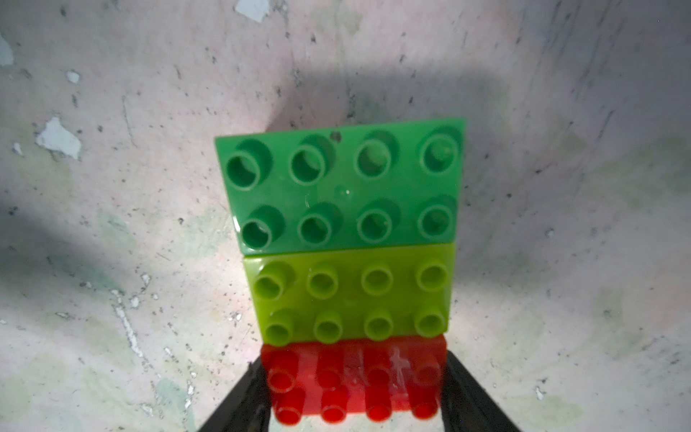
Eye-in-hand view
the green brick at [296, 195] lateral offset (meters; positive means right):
-0.014
